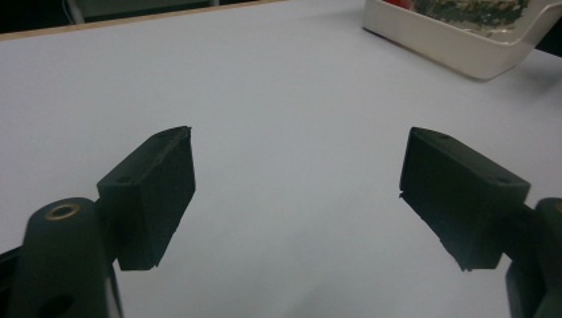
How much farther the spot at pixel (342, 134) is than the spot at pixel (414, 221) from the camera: 6.1 cm.
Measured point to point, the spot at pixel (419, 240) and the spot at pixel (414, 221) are 1.4 cm apart.
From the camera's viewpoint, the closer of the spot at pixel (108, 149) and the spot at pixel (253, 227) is the spot at pixel (253, 227).
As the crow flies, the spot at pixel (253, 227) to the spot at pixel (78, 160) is 13.7 cm.
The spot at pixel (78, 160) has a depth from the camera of 20.6 cm.
